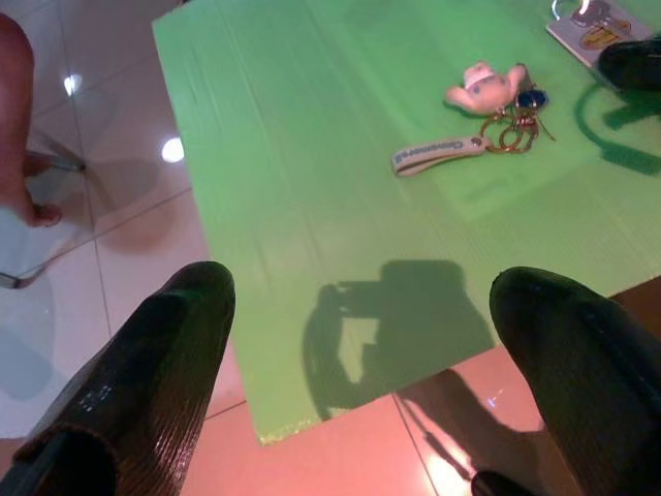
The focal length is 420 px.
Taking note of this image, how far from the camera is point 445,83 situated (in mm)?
328

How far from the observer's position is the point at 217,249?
313mm

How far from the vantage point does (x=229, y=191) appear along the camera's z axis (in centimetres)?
33.3

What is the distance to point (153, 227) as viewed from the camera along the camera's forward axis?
0.940 meters

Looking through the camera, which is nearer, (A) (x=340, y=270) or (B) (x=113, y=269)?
(A) (x=340, y=270)

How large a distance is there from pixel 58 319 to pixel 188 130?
766 millimetres

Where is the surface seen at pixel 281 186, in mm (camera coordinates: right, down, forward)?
(-41, -49, 324)

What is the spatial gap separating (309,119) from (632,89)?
0.233 m

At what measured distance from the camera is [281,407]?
25.8cm

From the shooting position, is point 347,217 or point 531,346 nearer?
point 531,346

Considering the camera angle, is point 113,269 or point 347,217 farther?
point 113,269

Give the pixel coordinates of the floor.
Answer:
[300, 455]

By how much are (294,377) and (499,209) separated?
173 millimetres

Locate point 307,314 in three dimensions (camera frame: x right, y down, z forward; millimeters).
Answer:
(-18, 43, 278)

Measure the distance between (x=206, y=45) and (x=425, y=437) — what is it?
0.688m

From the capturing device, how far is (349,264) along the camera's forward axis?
286mm

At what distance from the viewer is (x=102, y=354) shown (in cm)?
6.5

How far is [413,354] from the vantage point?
255mm
